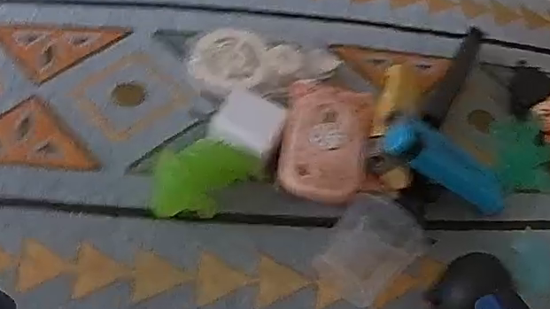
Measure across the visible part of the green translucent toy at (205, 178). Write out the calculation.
Real size: about 3.5 cm
Endpoints: (204, 139), (206, 217)
Size in the image = sqrt((206 - 204)^2 + (217 - 139)^2) = 78 px
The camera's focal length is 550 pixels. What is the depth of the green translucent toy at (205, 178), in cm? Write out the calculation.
Depth = focal length * real size / size in the image = 550 * 3.5 / 78 = 24.7 cm
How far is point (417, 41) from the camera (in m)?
0.320
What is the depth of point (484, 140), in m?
0.288
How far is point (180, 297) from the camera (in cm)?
22.7
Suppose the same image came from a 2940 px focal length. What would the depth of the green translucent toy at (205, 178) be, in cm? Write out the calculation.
Depth = focal length * real size / size in the image = 2940 * 3.5 / 78 = 131.9 cm
